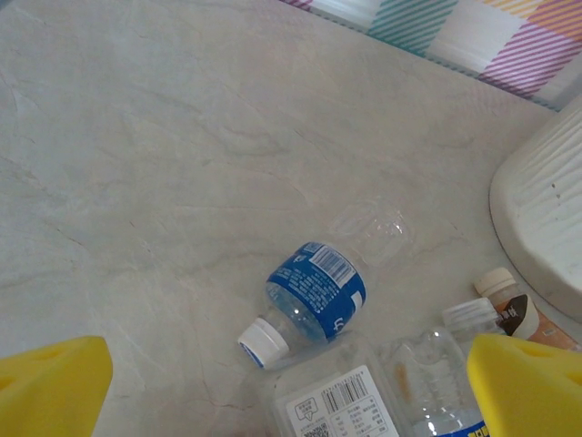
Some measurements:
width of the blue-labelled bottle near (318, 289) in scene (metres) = 0.060
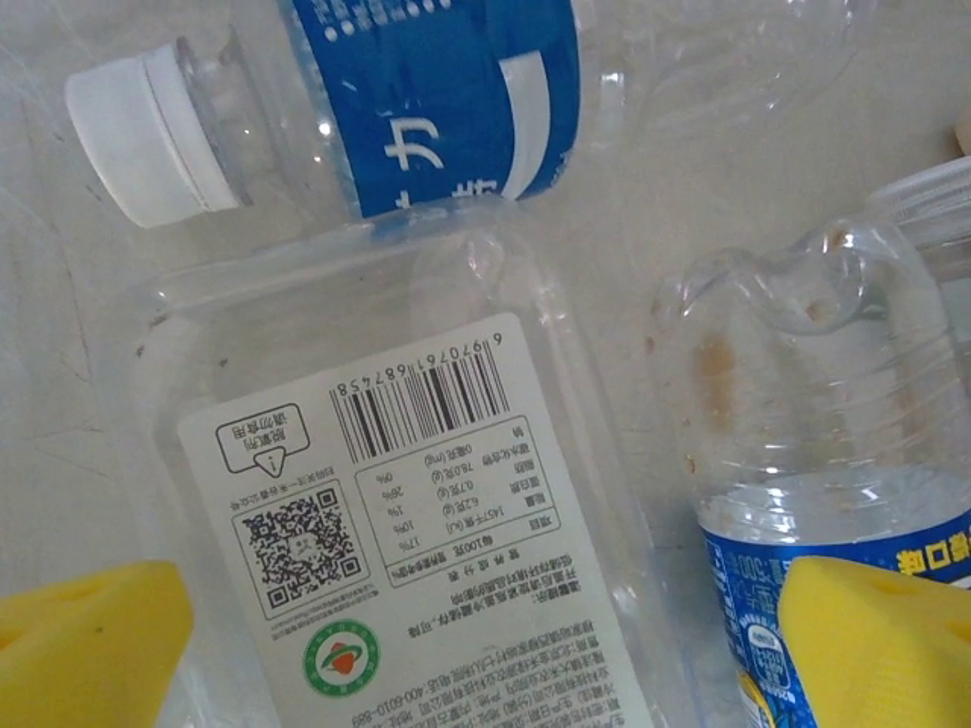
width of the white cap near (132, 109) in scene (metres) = 0.020
